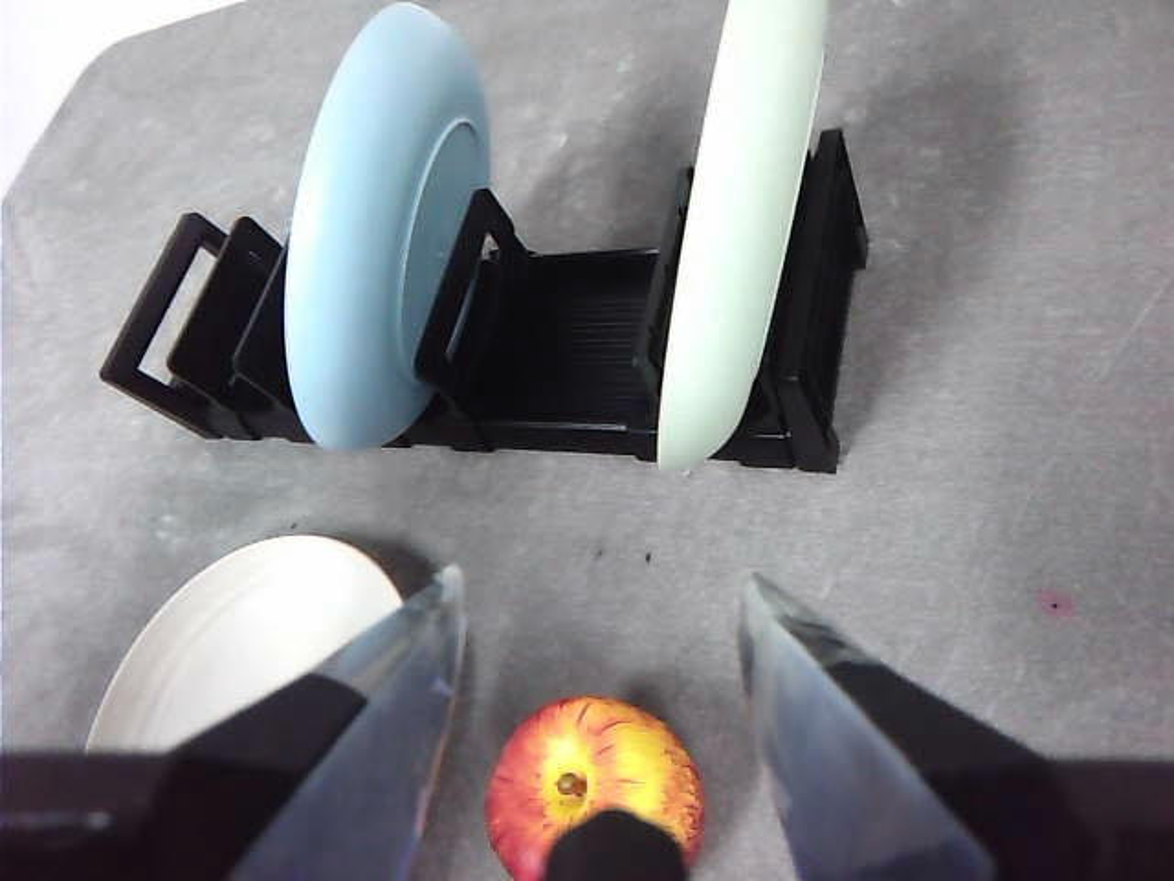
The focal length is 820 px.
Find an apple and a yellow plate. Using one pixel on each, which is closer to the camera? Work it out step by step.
Apple: at (591, 784), depth ≈ 27.6 cm
Yellow plate: at (241, 632), depth ≈ 43.9 cm
Comparison: 27.6 < 43.9
Closer: apple
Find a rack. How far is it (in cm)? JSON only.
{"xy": [553, 349], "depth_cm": 44.1}
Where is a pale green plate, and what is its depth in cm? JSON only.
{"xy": [743, 219], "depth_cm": 22.2}
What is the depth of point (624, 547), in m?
0.377
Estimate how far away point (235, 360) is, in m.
0.429
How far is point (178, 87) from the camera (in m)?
0.776
